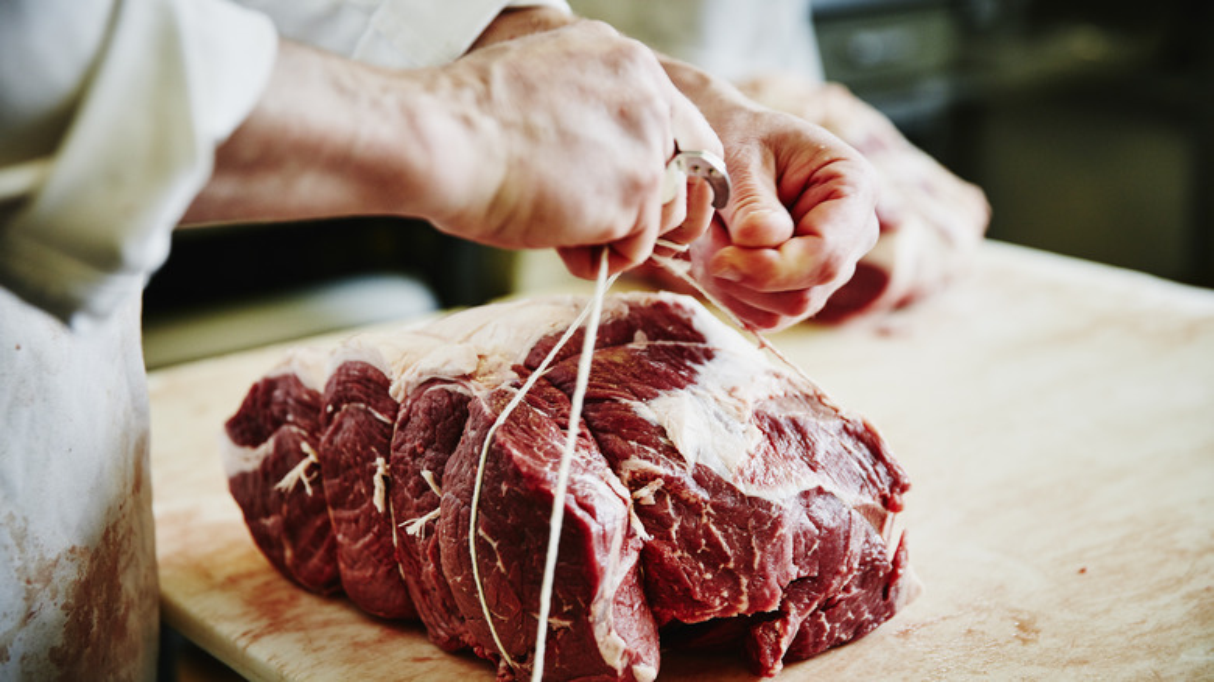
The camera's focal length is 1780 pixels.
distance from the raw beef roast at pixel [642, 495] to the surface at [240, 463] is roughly 223 mm
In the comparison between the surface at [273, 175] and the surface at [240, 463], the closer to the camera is the surface at [273, 175].
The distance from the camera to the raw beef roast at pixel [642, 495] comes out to 691 mm.
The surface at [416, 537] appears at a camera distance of 725 mm.
